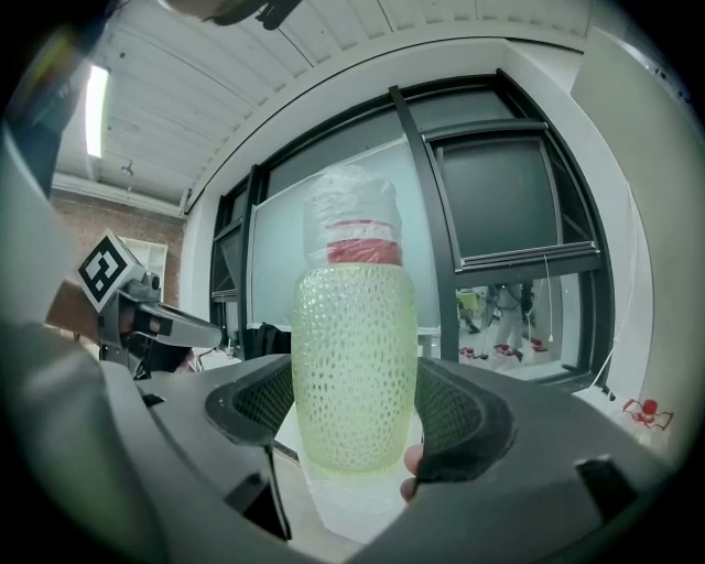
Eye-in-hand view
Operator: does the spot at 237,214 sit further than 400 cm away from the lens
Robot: No
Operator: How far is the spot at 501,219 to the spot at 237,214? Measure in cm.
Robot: ~284.9 cm
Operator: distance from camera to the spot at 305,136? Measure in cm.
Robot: ~134.6 cm
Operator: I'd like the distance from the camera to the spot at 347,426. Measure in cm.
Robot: ~6.8 cm
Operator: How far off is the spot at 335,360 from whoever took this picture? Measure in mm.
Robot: ~69 mm
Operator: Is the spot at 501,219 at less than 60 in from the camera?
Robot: Yes
